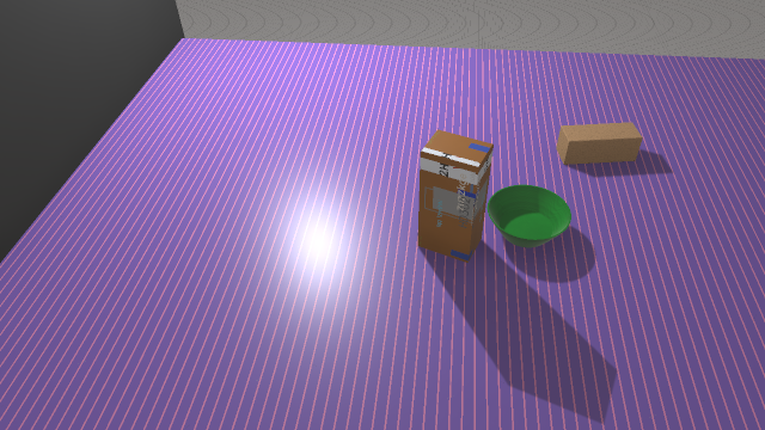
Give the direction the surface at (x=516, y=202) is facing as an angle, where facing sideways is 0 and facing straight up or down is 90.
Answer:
32 degrees
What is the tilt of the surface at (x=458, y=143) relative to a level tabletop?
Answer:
0 degrees
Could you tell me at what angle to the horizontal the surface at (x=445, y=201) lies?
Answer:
90 degrees
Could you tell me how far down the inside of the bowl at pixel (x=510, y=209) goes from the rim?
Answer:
1 inch
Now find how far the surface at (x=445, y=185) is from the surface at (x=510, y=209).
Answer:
6 inches
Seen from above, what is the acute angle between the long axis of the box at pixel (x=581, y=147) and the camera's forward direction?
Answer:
88 degrees
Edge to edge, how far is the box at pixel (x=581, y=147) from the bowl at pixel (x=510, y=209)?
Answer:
4 inches
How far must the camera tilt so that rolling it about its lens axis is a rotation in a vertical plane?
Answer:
42 degrees
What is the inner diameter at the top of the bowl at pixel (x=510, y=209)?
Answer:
4 inches
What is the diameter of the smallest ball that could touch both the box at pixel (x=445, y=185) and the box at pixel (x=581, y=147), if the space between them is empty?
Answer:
8 inches
